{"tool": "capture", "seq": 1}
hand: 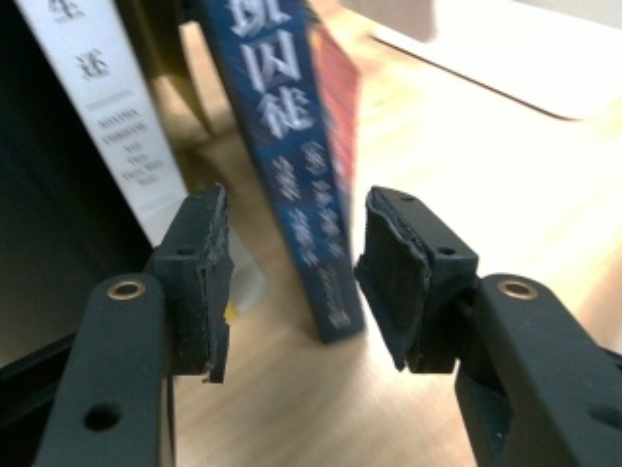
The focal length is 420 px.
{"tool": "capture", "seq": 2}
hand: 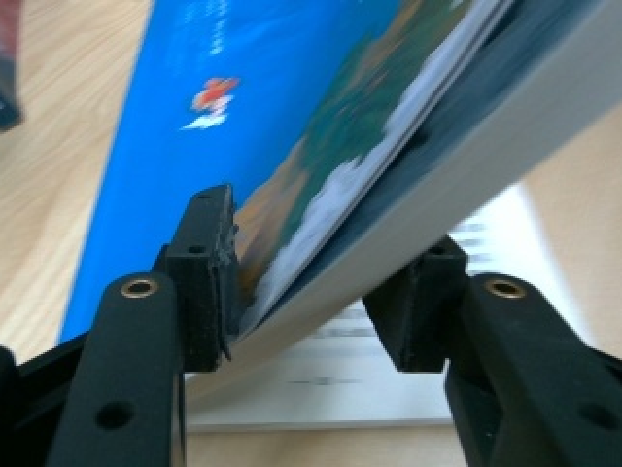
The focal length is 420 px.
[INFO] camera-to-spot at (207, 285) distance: 8 centimeters
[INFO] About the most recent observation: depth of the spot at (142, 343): 6 centimeters
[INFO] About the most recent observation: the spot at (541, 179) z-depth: 20 centimeters
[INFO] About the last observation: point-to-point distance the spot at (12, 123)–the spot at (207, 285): 23 centimeters
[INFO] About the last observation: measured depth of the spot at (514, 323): 7 centimeters
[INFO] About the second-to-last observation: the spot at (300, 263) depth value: 11 centimeters
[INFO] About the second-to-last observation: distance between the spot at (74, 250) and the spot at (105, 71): 4 centimeters
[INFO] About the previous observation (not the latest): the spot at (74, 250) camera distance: 9 centimeters
